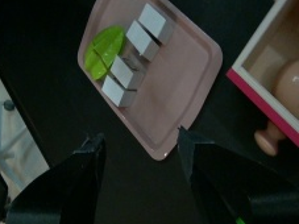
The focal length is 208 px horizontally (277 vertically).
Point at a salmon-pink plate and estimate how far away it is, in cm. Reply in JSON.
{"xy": [179, 87], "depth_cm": 32.4}
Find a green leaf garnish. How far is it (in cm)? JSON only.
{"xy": [104, 48], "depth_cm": 36.1}
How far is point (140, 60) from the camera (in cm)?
35.4
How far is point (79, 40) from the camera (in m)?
0.439
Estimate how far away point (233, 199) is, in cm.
8.1
